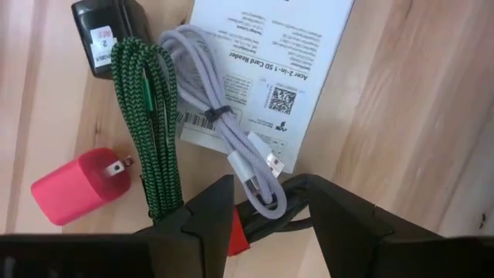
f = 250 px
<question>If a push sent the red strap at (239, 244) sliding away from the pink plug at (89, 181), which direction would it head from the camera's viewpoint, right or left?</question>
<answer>right</answer>
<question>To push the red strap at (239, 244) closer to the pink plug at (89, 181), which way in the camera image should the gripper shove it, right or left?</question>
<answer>left</answer>
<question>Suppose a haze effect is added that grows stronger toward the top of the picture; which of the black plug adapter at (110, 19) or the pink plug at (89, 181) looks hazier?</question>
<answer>the black plug adapter</answer>
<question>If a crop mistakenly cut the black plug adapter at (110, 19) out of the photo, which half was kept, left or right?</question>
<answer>right</answer>
